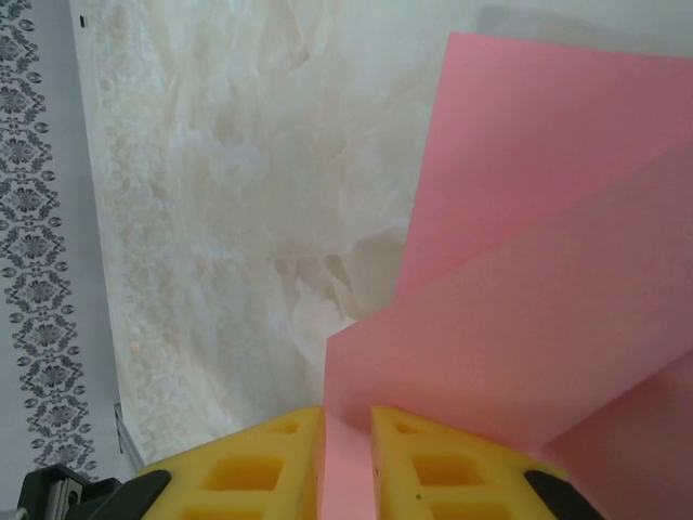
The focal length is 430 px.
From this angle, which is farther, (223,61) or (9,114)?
(9,114)

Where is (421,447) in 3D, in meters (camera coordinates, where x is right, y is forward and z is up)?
(0.012, 0.070, -0.030)

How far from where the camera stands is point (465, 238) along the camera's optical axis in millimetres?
88

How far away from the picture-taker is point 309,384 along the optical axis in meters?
0.163

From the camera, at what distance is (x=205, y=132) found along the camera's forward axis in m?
0.210

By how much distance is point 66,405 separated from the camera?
57.5 cm

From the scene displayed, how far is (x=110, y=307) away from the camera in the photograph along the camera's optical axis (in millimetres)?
517

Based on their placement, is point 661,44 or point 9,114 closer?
point 661,44

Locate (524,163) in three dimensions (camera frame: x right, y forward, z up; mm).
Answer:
(32, 76, 18)

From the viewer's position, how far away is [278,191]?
0.162 m

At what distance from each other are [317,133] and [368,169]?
0.027m

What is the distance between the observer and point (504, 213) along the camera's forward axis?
0.080 meters

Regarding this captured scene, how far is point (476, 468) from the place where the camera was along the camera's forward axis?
6.7 centimetres

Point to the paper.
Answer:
(543, 324)

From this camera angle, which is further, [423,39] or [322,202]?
[322,202]

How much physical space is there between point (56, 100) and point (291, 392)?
21.21 inches

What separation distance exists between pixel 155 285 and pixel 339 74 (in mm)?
260

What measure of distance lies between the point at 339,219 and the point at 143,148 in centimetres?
23.2
